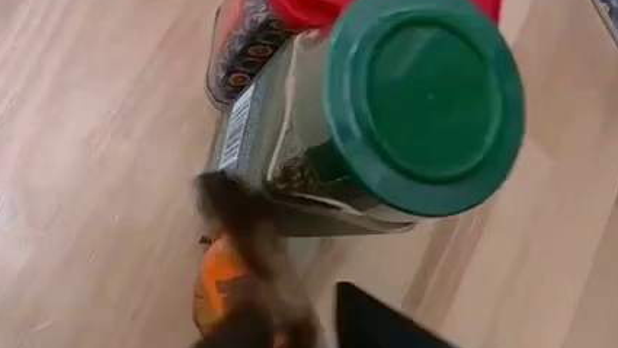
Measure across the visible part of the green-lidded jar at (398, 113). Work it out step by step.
Real size ≈ 5.6 cm
Edge pixels: (270, 195), (506, 46)
Size in pixels = sqrt((506 - 270)^2 + (195 - 46)^2) = 279 px
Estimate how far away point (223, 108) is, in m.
0.182
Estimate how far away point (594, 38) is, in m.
0.248
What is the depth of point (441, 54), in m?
0.086
